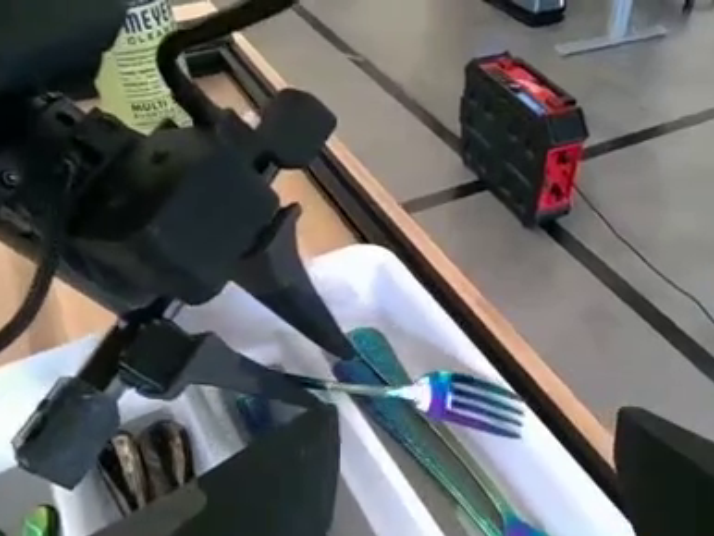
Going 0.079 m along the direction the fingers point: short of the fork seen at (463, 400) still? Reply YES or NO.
YES
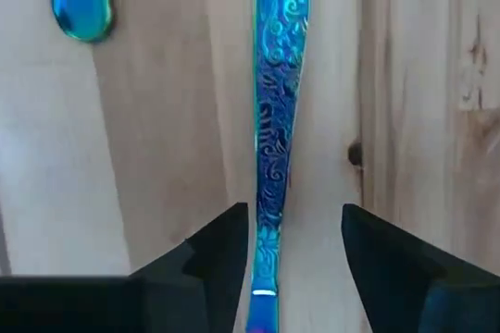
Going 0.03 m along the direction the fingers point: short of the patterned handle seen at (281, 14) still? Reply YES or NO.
NO
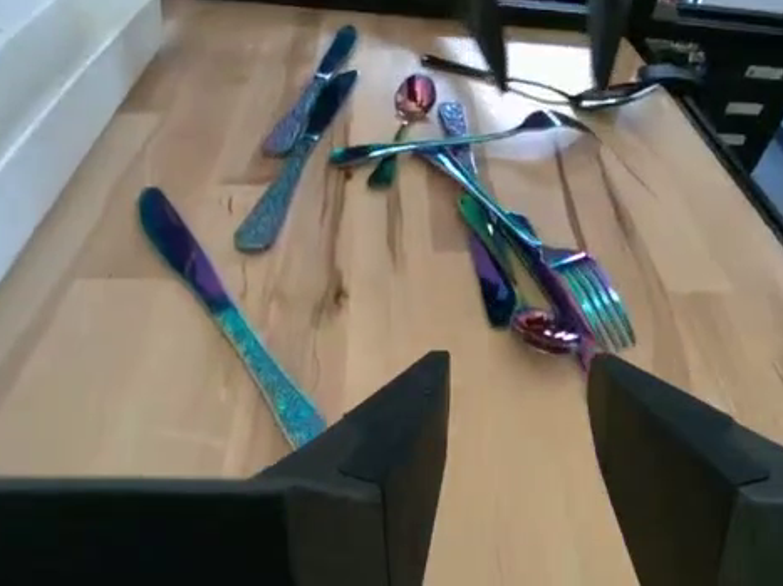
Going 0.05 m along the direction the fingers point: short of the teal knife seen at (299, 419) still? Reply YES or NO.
YES
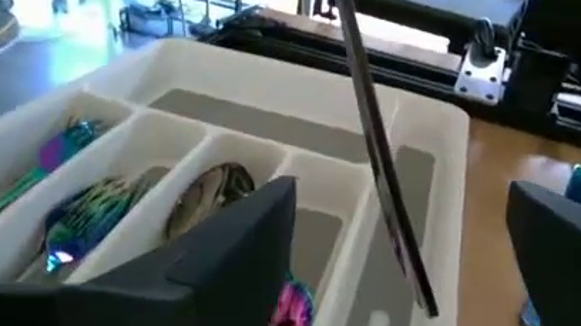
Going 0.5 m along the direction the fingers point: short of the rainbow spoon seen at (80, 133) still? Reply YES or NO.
NO
